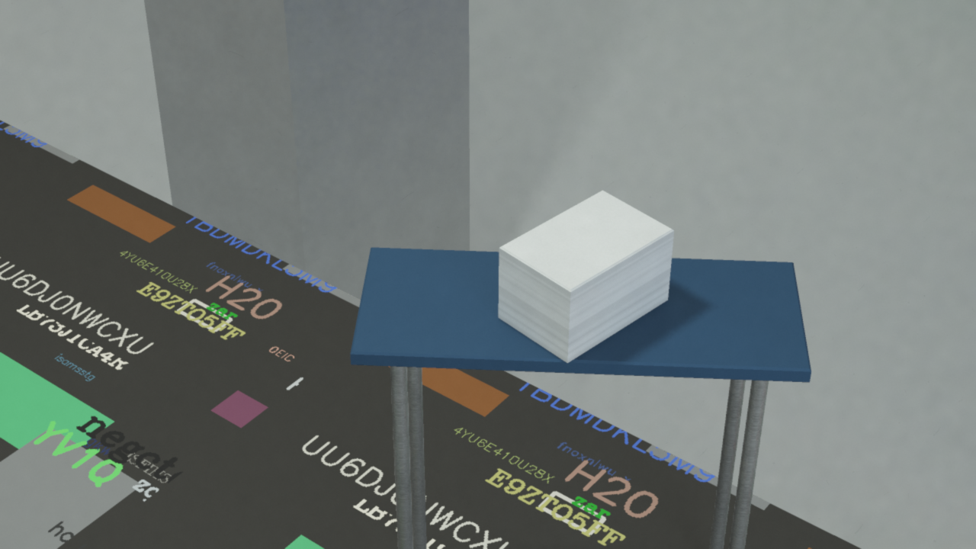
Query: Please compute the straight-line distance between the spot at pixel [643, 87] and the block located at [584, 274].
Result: 196.2 centimetres.
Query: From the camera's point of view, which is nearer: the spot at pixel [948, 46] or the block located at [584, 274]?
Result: The block located at [584, 274].
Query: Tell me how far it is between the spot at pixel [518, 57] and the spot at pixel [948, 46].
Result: 73.7 centimetres.
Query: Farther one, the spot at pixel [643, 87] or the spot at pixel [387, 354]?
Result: The spot at pixel [643, 87].
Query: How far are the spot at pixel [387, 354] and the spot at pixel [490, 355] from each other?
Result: 4.6 centimetres.
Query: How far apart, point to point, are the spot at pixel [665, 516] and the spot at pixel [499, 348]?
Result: 25.3 centimetres.
